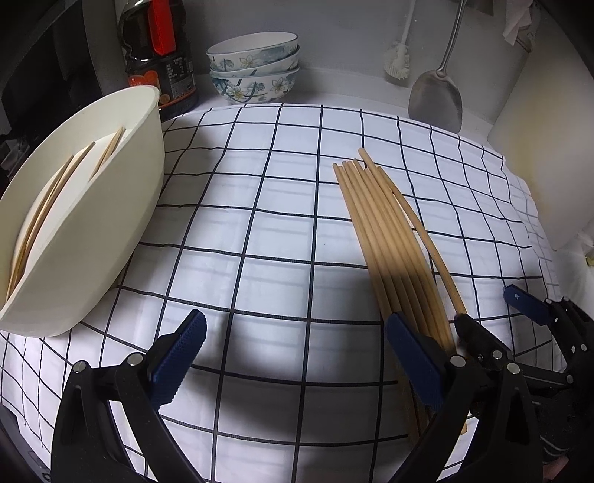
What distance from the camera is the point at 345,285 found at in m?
0.146

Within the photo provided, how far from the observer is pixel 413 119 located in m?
0.249

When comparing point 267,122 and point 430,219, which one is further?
point 267,122

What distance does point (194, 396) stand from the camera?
0.338 ft

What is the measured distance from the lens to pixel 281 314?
0.441ft

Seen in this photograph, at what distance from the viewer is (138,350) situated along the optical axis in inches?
4.39

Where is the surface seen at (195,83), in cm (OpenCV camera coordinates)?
(-15.3, -24.9, 25.2)

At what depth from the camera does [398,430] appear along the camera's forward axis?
97 millimetres

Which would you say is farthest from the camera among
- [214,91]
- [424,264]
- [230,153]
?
[214,91]

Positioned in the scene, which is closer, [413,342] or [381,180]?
[413,342]

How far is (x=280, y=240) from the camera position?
6.30 inches

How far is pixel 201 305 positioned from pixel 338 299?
87 millimetres

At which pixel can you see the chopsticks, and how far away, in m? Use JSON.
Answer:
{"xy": [390, 238], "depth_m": 0.161}

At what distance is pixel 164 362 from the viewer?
0.066m

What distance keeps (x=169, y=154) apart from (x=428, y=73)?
1.161 ft

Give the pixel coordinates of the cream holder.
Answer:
(93, 208)

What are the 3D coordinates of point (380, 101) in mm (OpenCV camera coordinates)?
(140, -247, 308)

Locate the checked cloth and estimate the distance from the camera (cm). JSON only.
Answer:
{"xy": [260, 230], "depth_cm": 16.3}

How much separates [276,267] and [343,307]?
5.0 cm

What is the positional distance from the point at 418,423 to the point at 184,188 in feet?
0.843
